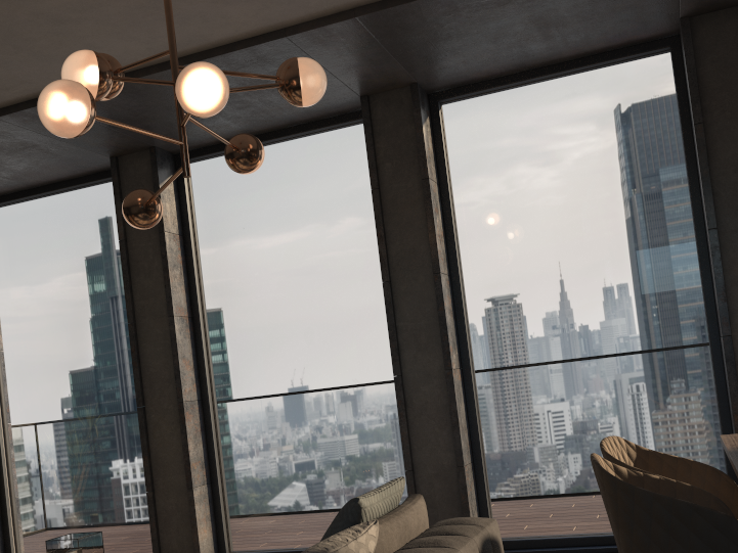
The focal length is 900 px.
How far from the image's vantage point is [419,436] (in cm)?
563

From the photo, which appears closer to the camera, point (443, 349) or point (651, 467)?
point (651, 467)

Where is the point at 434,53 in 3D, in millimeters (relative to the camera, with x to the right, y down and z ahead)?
(370, -1268, 5347)

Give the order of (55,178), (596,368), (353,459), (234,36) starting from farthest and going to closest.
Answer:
(55,178) → (353,459) → (596,368) → (234,36)

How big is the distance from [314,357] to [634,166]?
238cm

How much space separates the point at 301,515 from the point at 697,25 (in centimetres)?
390

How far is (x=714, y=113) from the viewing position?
525 cm

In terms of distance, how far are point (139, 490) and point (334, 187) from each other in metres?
2.66

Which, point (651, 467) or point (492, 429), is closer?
point (651, 467)

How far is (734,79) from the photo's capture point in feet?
17.2

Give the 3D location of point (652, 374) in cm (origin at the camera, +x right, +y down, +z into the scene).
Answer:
(170, 59, 549)

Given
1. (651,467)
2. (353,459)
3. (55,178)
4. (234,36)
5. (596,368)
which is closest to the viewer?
(651,467)

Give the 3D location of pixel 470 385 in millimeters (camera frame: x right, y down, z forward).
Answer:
(647, 702, 5785)

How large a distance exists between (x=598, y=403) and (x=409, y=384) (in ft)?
3.79

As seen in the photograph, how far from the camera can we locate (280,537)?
20.2 ft

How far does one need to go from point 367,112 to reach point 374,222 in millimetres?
720

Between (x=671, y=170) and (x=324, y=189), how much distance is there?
87.1 inches

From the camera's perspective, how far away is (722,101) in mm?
5246

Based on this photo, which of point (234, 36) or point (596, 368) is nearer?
point (234, 36)

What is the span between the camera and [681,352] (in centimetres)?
545

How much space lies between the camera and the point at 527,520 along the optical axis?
5.64m

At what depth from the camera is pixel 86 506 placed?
6.69 meters

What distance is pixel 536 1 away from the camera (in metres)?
4.82
